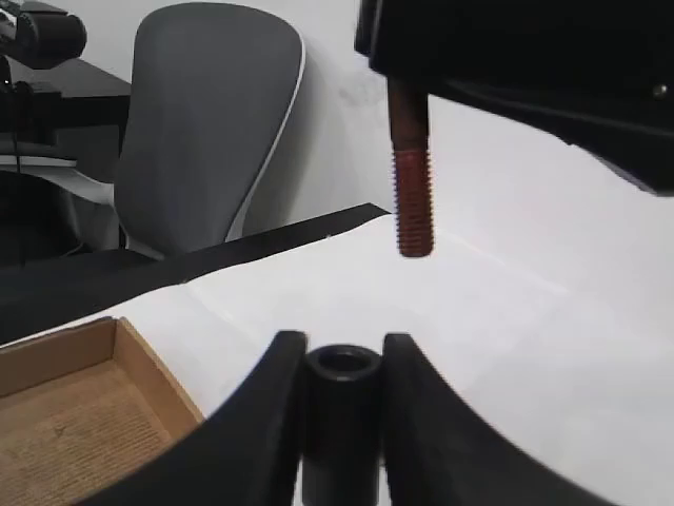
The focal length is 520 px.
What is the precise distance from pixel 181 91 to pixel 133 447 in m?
0.778

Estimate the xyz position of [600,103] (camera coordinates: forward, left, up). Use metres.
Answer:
(0.108, -0.054, 0.026)

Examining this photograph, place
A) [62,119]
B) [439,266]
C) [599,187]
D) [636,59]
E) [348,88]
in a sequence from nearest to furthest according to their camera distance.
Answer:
[636,59] → [599,187] → [439,266] → [348,88] → [62,119]

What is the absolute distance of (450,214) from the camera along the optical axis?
774 mm

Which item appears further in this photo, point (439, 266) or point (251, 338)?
point (439, 266)

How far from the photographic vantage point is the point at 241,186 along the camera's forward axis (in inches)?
34.94

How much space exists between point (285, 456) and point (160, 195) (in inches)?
41.07

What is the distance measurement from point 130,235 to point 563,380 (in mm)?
1003

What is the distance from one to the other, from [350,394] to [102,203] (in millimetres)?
1246

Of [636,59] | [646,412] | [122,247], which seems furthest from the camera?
[122,247]

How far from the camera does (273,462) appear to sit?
0.071 metres

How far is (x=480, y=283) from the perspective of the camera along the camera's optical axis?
2.169 ft

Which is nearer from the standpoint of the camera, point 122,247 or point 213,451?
point 213,451

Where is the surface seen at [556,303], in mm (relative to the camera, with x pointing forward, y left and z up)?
(643, -269, -89)

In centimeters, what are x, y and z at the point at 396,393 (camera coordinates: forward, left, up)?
(9.5, -1.1, -3.0)

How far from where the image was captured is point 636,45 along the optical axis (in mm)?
108

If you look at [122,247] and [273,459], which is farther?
[122,247]

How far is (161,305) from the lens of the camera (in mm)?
529

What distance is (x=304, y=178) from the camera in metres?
0.978

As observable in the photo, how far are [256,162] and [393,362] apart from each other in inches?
31.40

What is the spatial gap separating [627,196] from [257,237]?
452 millimetres

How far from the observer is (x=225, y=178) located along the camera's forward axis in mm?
916

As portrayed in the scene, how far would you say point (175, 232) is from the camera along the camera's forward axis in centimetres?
105.5
